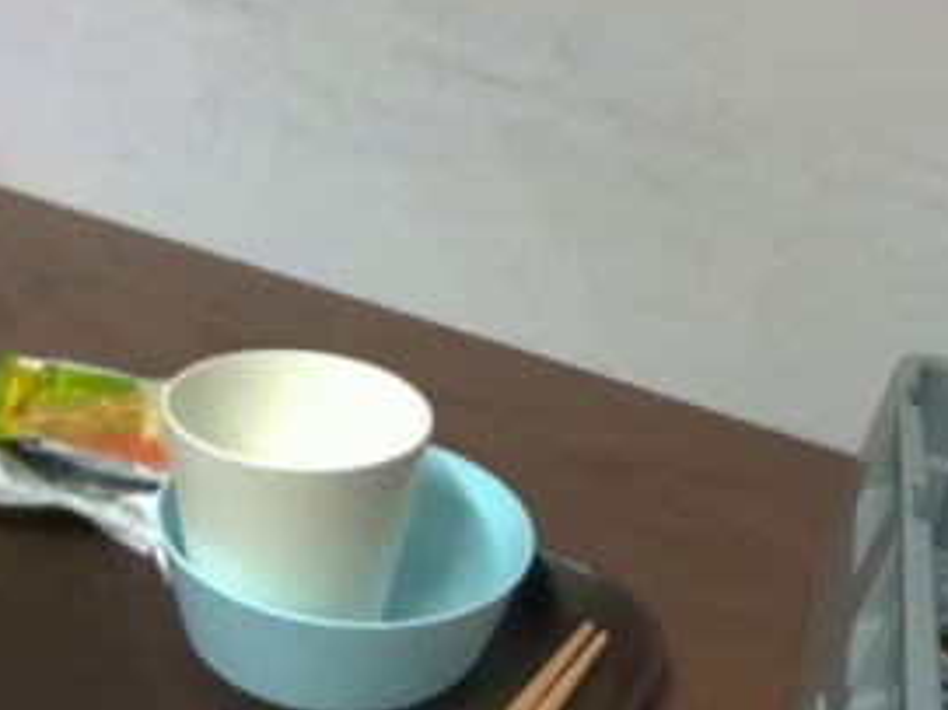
<question>What's the white cup at 295,424's width (m)?</question>
<answer>0.067 metres.</answer>
